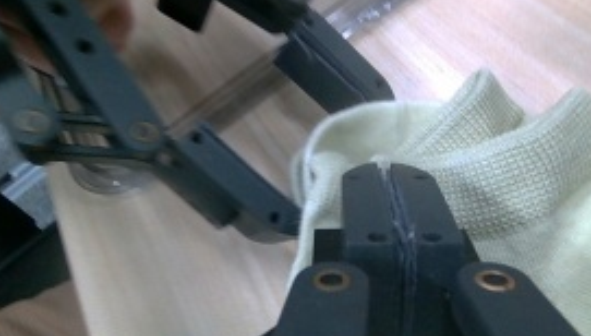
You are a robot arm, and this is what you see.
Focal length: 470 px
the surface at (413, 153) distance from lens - 10.3 centimetres.
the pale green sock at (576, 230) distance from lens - 8.2 centimetres.
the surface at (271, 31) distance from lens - 15.0 centimetres.
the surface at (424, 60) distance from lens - 16.2 centimetres.
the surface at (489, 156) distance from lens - 8.5 centimetres.
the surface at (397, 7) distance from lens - 17.9 centimetres.
